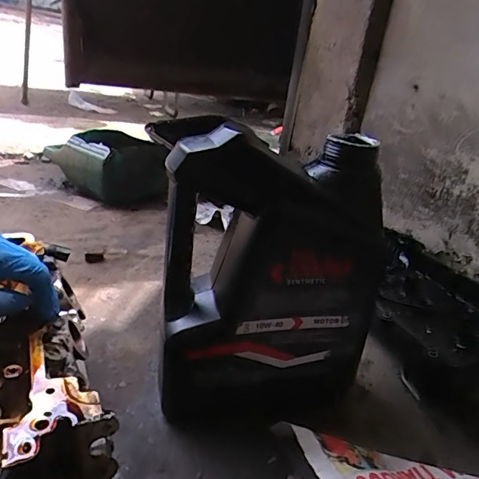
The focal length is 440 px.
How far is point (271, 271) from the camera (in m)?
0.376
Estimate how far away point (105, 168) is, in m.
0.967
